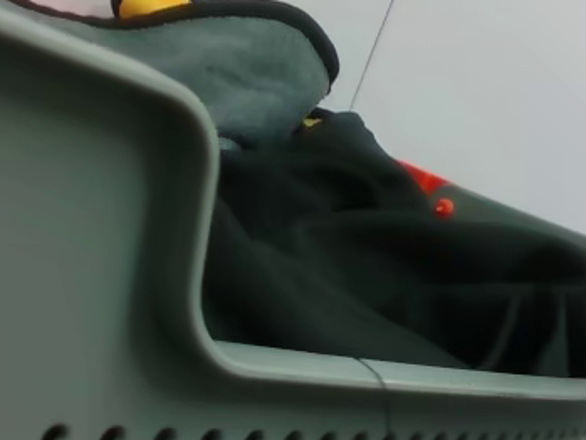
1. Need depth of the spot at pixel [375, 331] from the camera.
8.2 in
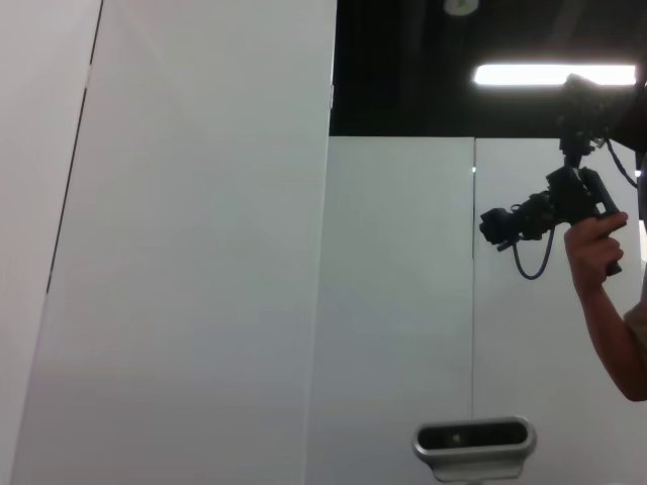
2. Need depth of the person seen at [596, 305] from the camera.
32.0 in
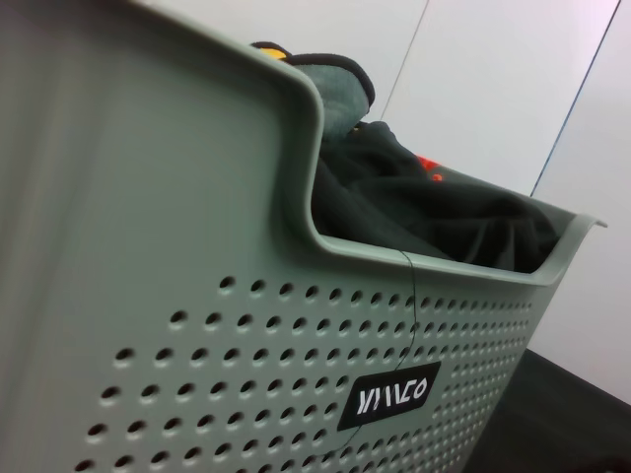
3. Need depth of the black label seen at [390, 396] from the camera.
8.9 in
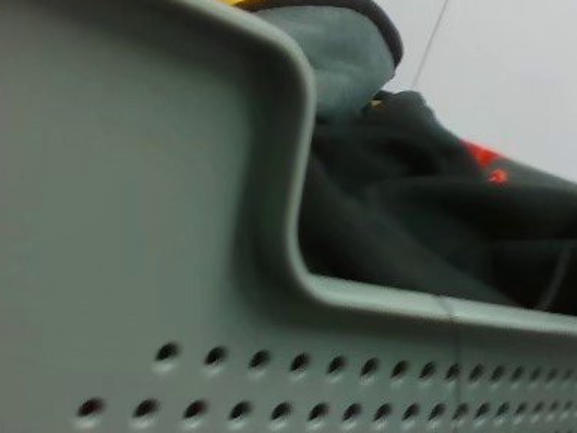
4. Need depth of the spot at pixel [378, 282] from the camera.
7.2 in
